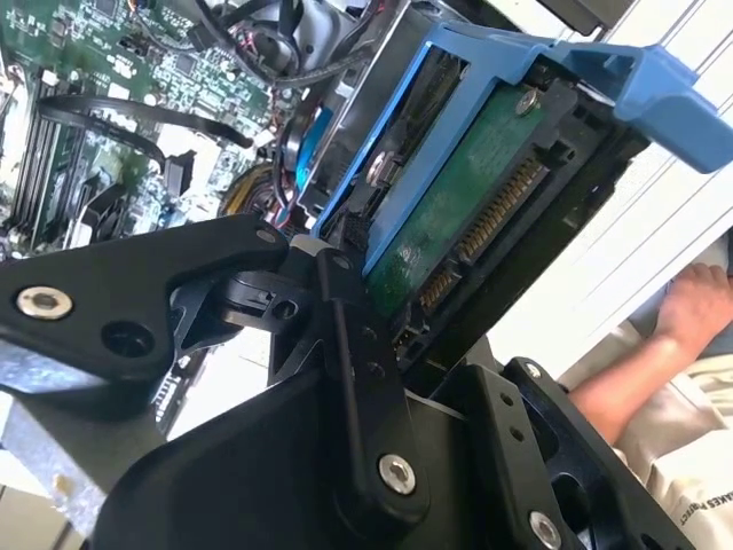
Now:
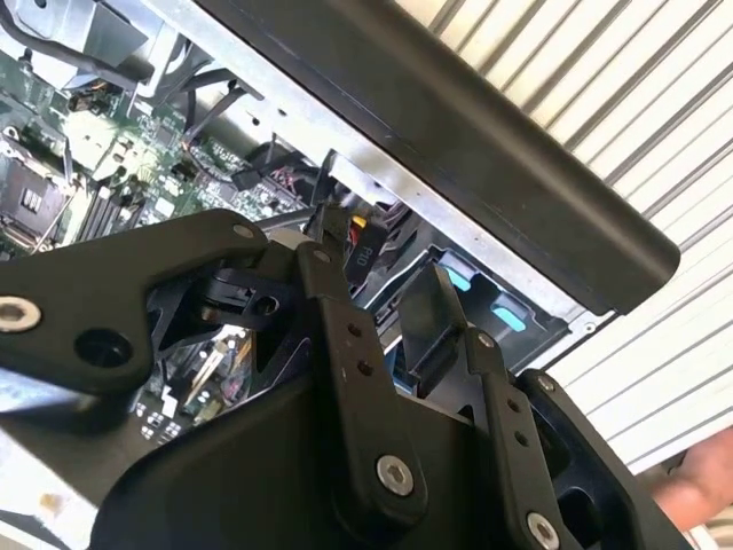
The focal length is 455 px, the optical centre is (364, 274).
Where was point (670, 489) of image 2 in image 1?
[651, 347]
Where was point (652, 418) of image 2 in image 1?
[631, 258]
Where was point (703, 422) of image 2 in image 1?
[677, 253]
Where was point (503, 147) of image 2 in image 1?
out of view
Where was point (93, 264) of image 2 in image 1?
on the gripper
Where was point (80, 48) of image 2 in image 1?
out of view
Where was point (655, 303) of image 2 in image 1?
hidden
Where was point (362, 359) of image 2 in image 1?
on the gripper
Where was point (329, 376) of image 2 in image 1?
on the gripper
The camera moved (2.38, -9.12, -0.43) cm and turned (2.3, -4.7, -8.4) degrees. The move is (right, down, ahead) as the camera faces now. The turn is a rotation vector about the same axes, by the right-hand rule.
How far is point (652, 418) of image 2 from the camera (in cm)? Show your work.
Same point in image 1: (631, 258)
Lens distortion: small
Without the rotation = (631, 258) rotated by (-2.3, 4.7, 8.4) degrees = (682, 320)
Disparity in y = 320 − 418 = -98 px
Pixels from centre = 320 − 274 = 46 px
Depth = (focal length × move down − pixels from centre × move ahead) / disparity = (455 × (-9.12) − 46 × (-0.43)) / (-98) = (-4149.6 − (-19.78)) / (-98) = -4129.82 / (-98) = 42.1 cm
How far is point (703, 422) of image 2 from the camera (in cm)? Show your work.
Same point in image 1: (677, 253)
Lens distortion: small
Without the rotation = (677, 253) rotated by (-2.3, 4.7, 8.4) degrees = (734, 322)
Disparity in y = 322 − 422 = -100 px
Pixels from centre = 322 − 274 = 48 px
Depth = (focal length × move down − pixels from centre × move ahead) / disparity = (455 × (-9.12) − 48 × (-0.43)) / (-100) = (-4149.6 − (-20.64)) / (-100) = -4128.96 / (-100) = 41.3 cm
